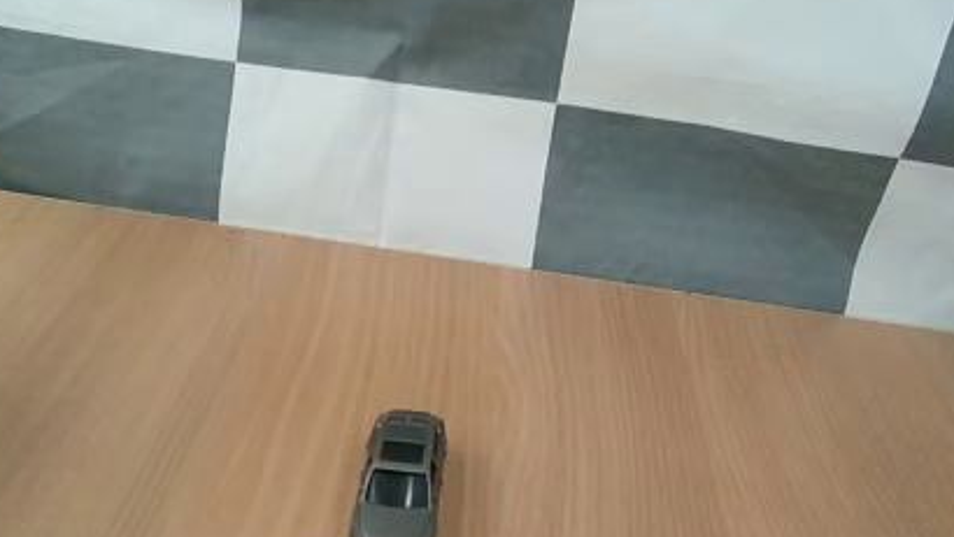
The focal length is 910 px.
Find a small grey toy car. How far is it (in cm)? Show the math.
Location: (394, 528)
Edges: (358, 487), (439, 497)
Size in the image = sqrt((439 - 358)^2 + (497 - 487)^2) = 82 px
Actual size: about 2.6 cm
Distance = focal length * actual size / size in the image = 910 * 2.6 / 82 = 28.9 cm
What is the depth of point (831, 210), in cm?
42.6
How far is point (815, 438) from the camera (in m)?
0.36
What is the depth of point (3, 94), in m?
0.44
